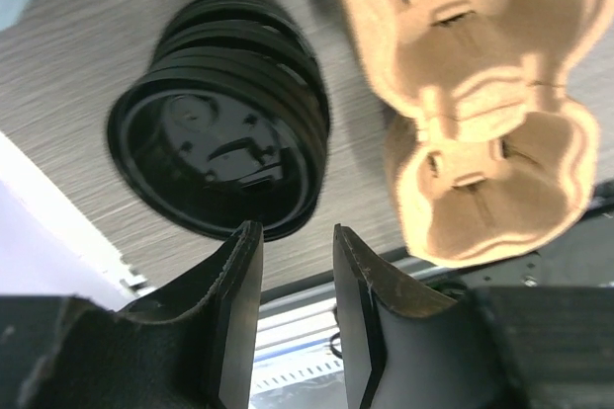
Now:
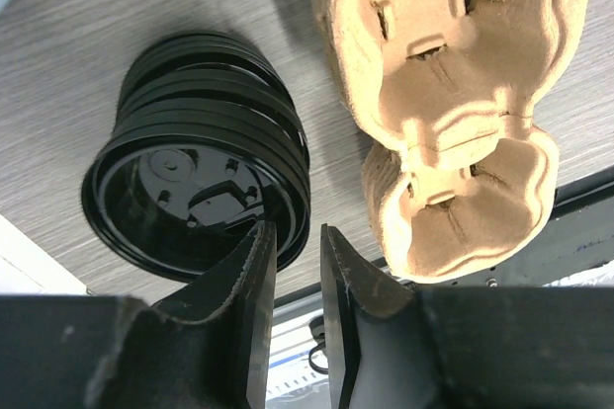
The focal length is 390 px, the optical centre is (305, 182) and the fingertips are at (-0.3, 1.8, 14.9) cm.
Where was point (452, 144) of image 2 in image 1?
[473, 113]
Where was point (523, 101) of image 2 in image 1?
[554, 67]
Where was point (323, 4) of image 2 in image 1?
out of view
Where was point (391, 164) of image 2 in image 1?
[408, 135]
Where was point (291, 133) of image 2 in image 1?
[310, 92]
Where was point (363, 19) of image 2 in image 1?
out of view
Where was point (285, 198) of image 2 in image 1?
[300, 164]
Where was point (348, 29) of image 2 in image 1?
out of view
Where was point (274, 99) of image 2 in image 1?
[293, 51]
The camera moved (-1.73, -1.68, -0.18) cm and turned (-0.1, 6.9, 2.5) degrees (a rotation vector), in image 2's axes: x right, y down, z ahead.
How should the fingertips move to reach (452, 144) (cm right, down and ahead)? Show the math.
In image 1: (473, 113)
Lens distortion: small
Without the rotation = (473, 113) rotated by (0.1, -6.9, -2.5) degrees = (417, 109)
Shift in x = 417 - 452 = -35 px
Pixels from centre = 417 - 305 = 112 px
Depth = (focal length × move right - pixels from centre × move ahead) / shift = (390 × (-1.73) - 112 × (-0.18)) / (-35) = (-674.7 - (-20.16)) / (-35) = -654.54 / (-35) = 18.7 cm
Right of the camera = (x - centre x) × depth / focal length = (452 - 305) × 18.7 / 390 = 7.0 cm
Down from the camera = (y - centre y) × depth / focal length = (144 - 182) × 18.7 / 390 = -1.8 cm
From the fingertips = (right, down, depth) - fingertips = (7.0, -1.8, 18.7) - (-0.3, 1.8, 14.9) = (7.3, -3.6, 3.8) cm
Would closing now pinch that exact spot? no
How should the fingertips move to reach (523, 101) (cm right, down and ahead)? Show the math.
In image 1: (554, 67)
Lens distortion: small
Without the rotation = (554, 67) rotated by (0.1, -6.9, -2.5) degrees = (488, 65)
Shift in y = 65 - 101 = -36 px
Pixels from centre = 65 - 182 = -117 px
Depth = (focal length × move down - pixels from centre × move ahead) / shift = (390 × (-1.68) - (-117) × (-0.18)) / (-36) = (-655.2 - 21.06) / (-36) = -676.26 / (-36) = 18.8 cm
Right of the camera = (x - centre x) × depth / focal length = (523 - 305) × 18.8 / 390 = 10.5 cm
Down from the camera = (y - centre y) × depth / focal length = (101 - 182) × 18.8 / 390 = -3.9 cm
From the fingertips = (right, down, depth) - fingertips = (10.5, -3.9, 18.8) - (-0.3, 1.8, 14.9) = (10.8, -5.7, 3.9) cm
Would closing now pinch that exact spot? no
